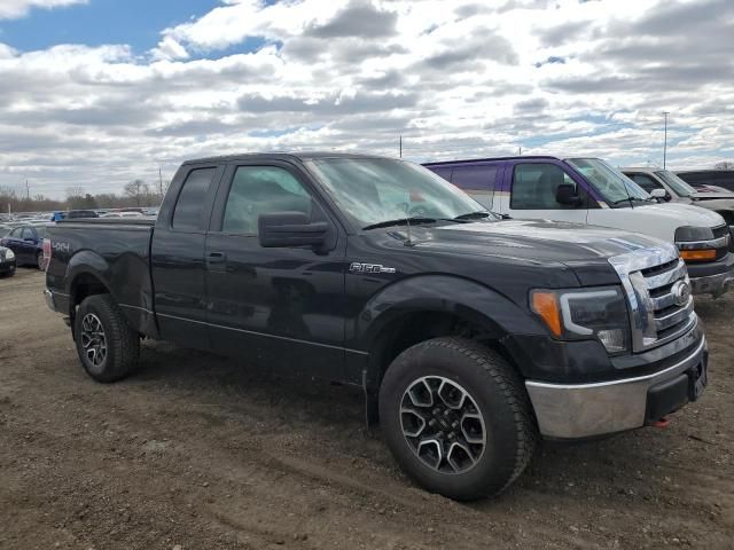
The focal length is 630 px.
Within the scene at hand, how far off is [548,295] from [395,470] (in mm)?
1461

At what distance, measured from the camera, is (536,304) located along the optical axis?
2998 mm

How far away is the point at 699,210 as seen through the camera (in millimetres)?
8039

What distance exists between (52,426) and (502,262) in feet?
11.5

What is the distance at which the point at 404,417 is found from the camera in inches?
135

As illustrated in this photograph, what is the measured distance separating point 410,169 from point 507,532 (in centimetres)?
273

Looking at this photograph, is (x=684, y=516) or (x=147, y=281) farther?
(x=147, y=281)

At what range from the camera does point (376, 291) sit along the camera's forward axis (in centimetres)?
355

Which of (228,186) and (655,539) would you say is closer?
(655,539)

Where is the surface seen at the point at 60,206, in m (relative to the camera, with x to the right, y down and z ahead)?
(-36.00, -8.01, 74.00)

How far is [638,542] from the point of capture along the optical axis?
2.90 m

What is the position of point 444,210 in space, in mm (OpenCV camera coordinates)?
(534, -447, 4352)

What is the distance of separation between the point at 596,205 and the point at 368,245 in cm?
489

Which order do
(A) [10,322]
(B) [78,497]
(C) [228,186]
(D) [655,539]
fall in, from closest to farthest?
(D) [655,539] → (B) [78,497] → (C) [228,186] → (A) [10,322]

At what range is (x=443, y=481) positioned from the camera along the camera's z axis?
3.29 m

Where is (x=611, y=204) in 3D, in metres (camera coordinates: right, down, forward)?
(2.95, -0.85, 7.60)

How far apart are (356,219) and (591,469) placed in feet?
6.65

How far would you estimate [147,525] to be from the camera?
313 centimetres

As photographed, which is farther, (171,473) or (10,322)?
(10,322)

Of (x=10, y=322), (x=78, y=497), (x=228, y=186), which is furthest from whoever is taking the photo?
(x=10, y=322)

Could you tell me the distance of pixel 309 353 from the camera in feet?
12.9

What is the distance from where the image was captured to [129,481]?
362 centimetres

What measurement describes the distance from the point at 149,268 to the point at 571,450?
337 cm
